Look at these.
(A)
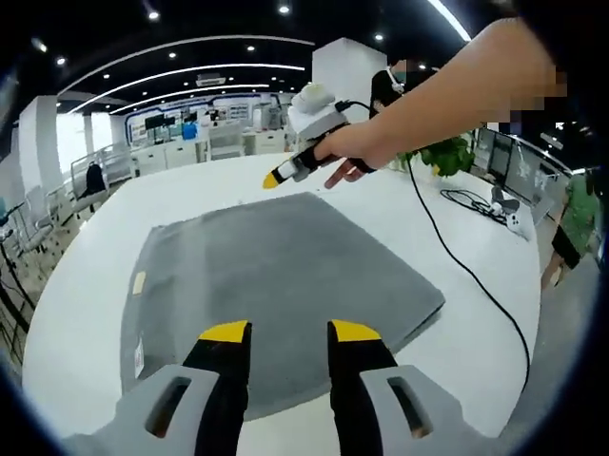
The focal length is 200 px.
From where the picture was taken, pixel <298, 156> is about 0.291 m away.
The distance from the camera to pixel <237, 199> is 0.451 m.
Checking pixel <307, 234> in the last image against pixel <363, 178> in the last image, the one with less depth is pixel <307, 234> in the last image.
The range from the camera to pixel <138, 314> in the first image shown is 0.165 m.
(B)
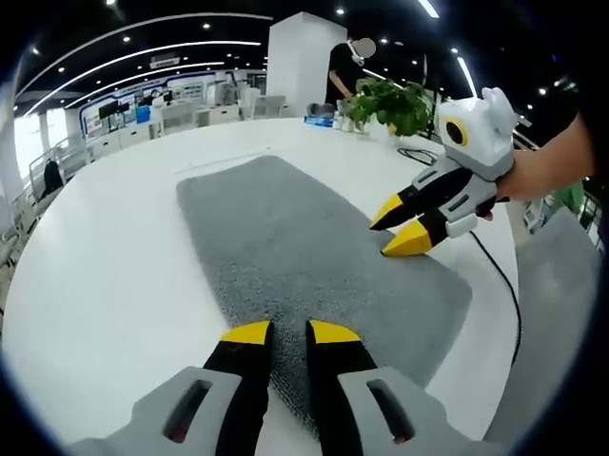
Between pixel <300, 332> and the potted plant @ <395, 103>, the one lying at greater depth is the potted plant @ <395, 103>.
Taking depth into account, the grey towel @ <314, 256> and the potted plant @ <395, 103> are 0.721 m apart.
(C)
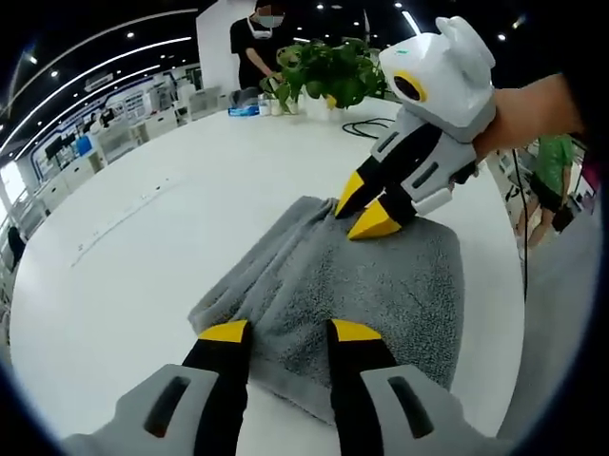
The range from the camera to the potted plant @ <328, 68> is 0.417 m.
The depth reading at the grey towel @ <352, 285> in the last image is 0.131 m.
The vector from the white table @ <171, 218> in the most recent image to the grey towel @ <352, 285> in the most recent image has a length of 0.241 m.
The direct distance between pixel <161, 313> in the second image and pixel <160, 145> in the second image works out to 0.699 m.
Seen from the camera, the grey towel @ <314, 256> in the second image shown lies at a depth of 0.173 m.
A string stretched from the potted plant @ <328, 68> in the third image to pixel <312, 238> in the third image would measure 0.525 m.
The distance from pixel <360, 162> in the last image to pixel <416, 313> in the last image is 0.294 m.
